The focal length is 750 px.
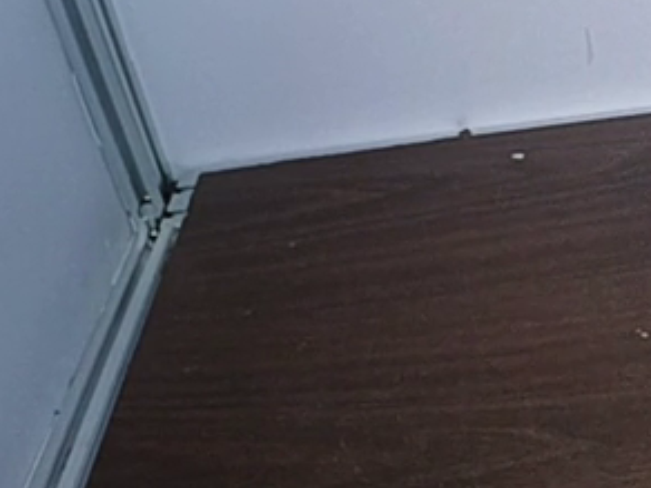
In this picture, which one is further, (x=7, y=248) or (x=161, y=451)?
(x=7, y=248)

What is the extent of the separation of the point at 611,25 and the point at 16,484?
1.428 feet

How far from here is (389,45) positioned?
0.467m

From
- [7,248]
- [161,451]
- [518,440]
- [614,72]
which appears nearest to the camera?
[518,440]

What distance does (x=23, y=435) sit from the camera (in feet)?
1.107

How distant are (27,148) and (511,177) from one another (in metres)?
0.272

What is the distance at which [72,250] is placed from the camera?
421 mm

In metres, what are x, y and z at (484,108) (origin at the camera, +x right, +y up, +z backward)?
(0.107, 0.089, -0.487)

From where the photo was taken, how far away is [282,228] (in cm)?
42.2

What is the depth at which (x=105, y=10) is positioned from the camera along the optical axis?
45.7cm

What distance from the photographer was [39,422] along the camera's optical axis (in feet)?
1.161

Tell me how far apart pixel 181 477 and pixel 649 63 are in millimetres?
386

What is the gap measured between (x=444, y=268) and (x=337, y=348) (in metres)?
0.070

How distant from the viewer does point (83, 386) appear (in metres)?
0.355

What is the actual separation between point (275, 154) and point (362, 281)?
0.176 m

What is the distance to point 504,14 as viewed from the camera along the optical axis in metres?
0.449

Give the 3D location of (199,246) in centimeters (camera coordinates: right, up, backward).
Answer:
(-7.2, -0.1, -42.6)

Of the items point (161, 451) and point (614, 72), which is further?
point (614, 72)

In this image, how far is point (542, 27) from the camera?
1.482ft

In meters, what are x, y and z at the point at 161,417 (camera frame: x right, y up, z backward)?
(-0.071, -0.077, -0.318)

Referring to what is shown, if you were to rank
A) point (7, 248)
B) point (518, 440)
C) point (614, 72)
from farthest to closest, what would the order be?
point (614, 72), point (7, 248), point (518, 440)

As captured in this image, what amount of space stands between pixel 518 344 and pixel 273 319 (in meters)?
0.118

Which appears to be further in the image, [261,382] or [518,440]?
[261,382]
